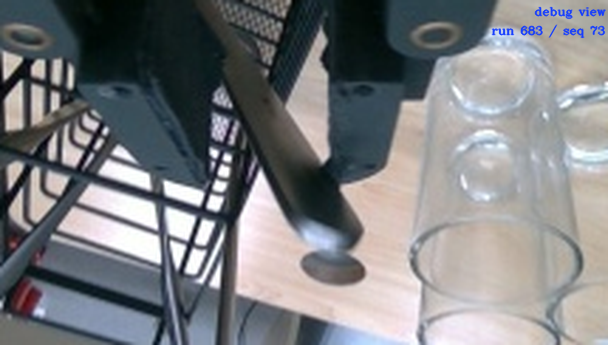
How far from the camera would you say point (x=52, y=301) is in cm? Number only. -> 223.6
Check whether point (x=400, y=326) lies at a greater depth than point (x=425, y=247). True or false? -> true
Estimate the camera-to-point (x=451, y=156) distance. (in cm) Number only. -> 23.6
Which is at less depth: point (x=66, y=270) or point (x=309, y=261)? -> point (x=309, y=261)
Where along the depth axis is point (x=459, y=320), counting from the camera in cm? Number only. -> 29.6
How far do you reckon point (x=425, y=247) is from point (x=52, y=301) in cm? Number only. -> 225.2
